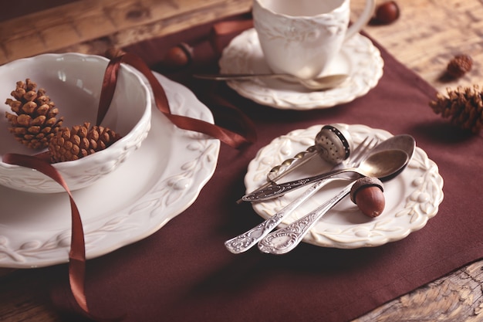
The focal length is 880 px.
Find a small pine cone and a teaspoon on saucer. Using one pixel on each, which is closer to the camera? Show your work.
Small pine cone: at (80, 142), depth ≈ 68.5 cm
Teaspoon on saucer: at (288, 78), depth ≈ 82.5 cm
Compare the depths: 68.5 < 82.5
Answer: small pine cone
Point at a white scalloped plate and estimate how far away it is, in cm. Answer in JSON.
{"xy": [346, 215], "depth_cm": 68.1}
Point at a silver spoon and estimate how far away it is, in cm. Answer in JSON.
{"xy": [363, 169], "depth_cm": 71.8}
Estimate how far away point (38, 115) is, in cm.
72.6
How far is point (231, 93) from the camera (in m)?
0.840
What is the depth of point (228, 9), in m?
0.983
